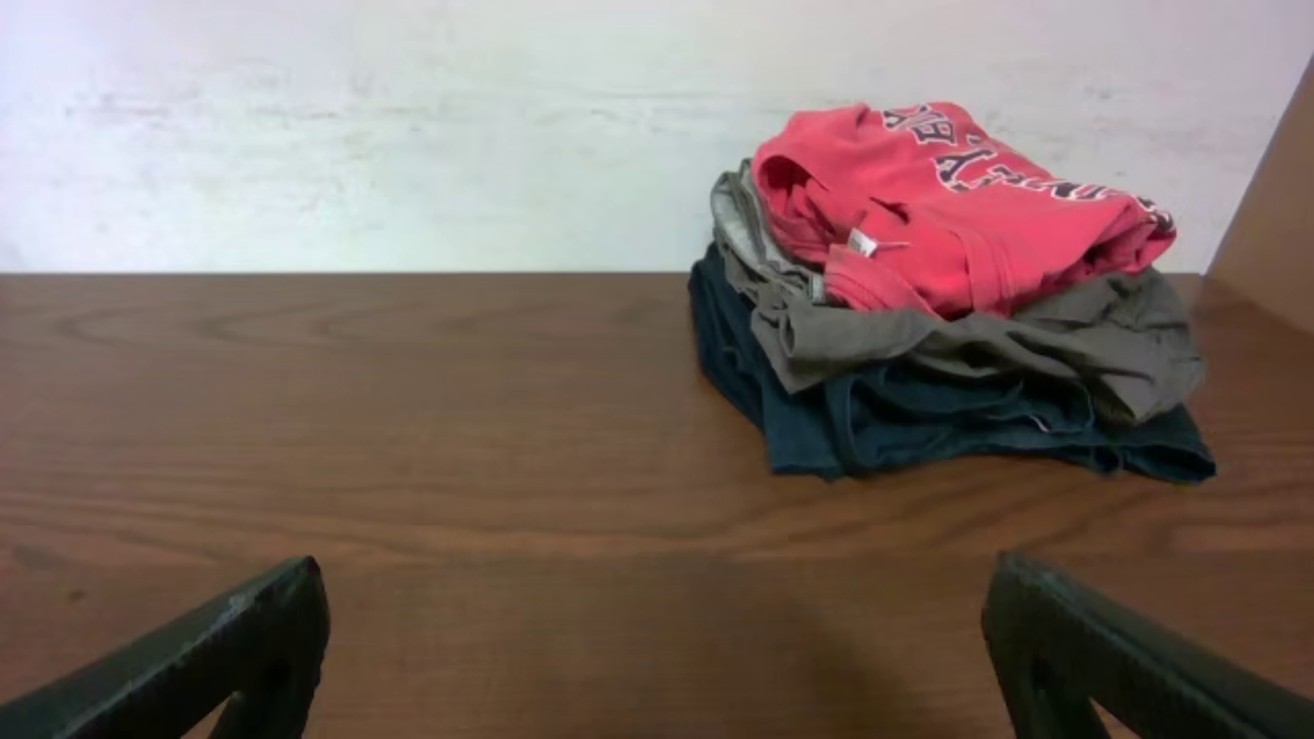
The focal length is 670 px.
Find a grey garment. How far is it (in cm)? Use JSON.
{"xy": [1101, 335], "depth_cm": 35.2}
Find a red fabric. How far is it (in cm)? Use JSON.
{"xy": [992, 232], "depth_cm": 34.0}
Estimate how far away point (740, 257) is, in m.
0.454
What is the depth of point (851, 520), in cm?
34.6
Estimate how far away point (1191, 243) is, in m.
0.619
